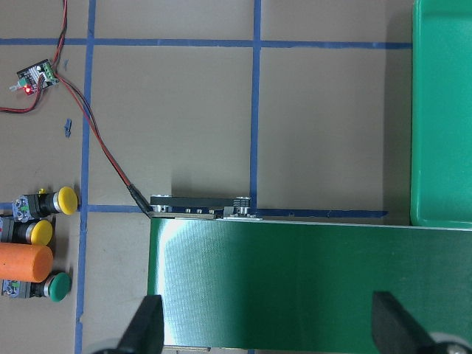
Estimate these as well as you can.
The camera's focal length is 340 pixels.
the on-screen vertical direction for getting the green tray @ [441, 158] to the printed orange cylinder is down
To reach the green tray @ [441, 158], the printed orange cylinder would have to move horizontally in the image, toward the right.
